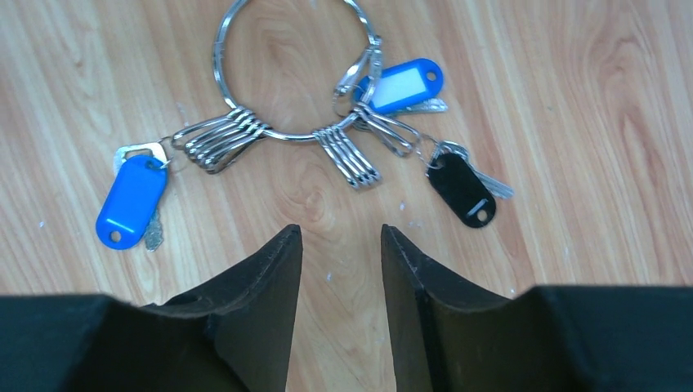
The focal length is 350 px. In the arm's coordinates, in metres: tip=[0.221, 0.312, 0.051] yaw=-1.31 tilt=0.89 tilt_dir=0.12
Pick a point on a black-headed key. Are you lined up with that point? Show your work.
Black-headed key: pixel (462, 190)
Spot straight below the gripper: (321, 228)
Gap right in the image ≈ 0.077 m
Gap up in the image ≈ 0.019 m
Image right, in the arm's axes = (cos(yaw), sin(yaw)) = (cos(-1.31), sin(-1.31)) = (0.258, -0.966)
Image up, in the arm's axes = (-sin(yaw), cos(yaw)) = (0.966, 0.258)
Move = gap right · image right + gap up · image up = 0.077 · (0.258, -0.966) + 0.019 · (0.966, 0.258) = (0.038, -0.069) m
Goal = tip + move = (0.221, 0.312) + (0.038, -0.069) = (0.259, 0.243) m
Length of the move = √(0.038² + (-0.069)²) = 0.079 m
Lined up (within 0.02 m)? 0.079 ≥ 0.02, so no
